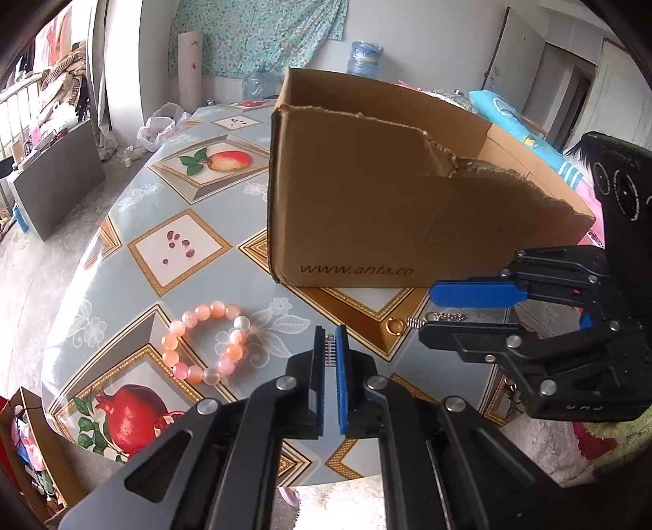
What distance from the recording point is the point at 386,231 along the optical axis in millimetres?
131

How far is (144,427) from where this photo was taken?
0.090 metres

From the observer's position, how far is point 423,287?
18.4cm

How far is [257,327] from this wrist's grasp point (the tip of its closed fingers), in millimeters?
43

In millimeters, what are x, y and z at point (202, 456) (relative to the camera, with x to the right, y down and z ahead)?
(-33, 49, 48)

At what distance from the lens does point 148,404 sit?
99mm

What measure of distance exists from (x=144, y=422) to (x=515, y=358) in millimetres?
187

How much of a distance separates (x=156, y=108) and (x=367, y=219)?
1.917m

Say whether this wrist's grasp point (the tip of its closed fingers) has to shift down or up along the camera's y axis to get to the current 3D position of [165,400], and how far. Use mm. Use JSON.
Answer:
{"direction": "down", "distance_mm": 34}

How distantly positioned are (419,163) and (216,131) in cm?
33.8

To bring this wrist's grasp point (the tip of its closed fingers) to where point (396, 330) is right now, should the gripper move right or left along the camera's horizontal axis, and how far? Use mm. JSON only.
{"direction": "right", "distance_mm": 46}

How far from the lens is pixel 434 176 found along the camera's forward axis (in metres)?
0.102

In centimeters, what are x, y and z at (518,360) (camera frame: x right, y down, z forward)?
(8.3, 3.7, 8.0)

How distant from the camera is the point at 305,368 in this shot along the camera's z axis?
90 mm

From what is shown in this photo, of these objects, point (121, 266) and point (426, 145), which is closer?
point (426, 145)

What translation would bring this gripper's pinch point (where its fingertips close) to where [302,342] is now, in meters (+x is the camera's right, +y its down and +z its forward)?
(-0.013, 0.005, 0.013)

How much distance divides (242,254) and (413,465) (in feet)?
0.547

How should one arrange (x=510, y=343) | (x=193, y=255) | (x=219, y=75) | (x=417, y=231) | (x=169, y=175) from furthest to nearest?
(x=219, y=75) → (x=169, y=175) → (x=193, y=255) → (x=417, y=231) → (x=510, y=343)

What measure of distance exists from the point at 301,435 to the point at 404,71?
8.051 feet

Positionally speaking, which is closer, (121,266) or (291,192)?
(291,192)

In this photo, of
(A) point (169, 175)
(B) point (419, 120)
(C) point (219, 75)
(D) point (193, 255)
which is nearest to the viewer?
(D) point (193, 255)

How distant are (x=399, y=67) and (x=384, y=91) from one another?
6.921ft

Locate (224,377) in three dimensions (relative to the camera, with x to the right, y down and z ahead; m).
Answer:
(-0.055, 0.056, 0.121)

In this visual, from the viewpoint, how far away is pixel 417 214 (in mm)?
122

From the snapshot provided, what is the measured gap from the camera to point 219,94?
148.8 centimetres

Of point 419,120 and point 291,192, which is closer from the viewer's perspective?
point 291,192

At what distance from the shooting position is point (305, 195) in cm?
10.8
